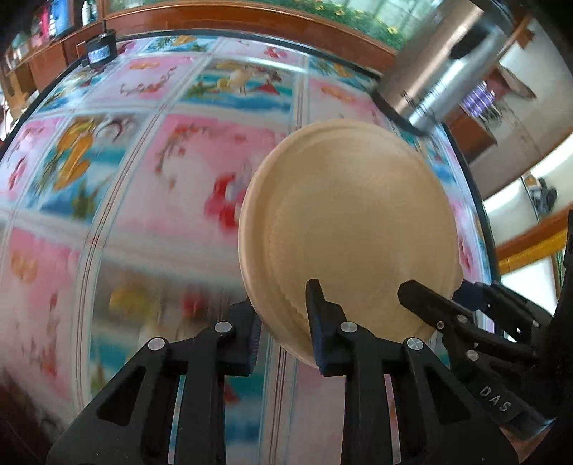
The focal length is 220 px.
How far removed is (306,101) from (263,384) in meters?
0.28

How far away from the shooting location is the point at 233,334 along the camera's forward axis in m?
0.07

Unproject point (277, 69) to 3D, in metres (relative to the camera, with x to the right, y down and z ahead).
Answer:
(-0.010, -0.232, 0.249)

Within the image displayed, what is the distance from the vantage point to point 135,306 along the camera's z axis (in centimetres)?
11.2

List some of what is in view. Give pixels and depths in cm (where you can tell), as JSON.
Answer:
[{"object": "round table", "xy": [143, 179], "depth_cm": 14.4}, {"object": "small dark jar", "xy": [100, 50]}, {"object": "beige round plate", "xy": [351, 229], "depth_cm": 13.5}]

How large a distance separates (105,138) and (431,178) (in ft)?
0.93

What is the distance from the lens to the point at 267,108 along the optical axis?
8.15 inches

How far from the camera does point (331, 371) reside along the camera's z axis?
6.5 centimetres

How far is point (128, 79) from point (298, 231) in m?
0.30

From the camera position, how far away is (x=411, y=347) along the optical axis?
0.06 m

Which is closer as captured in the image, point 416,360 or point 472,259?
point 416,360

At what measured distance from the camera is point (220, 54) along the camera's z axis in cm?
23.8

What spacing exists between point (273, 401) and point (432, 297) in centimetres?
11.8

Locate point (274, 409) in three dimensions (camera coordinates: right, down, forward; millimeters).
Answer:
(-6, 115, 111)

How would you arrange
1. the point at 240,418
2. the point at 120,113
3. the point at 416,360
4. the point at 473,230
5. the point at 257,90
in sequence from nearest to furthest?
the point at 416,360, the point at 240,418, the point at 120,113, the point at 257,90, the point at 473,230

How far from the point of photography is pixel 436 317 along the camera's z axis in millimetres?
96

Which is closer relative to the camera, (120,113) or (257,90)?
(120,113)

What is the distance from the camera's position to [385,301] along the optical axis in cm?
12.8
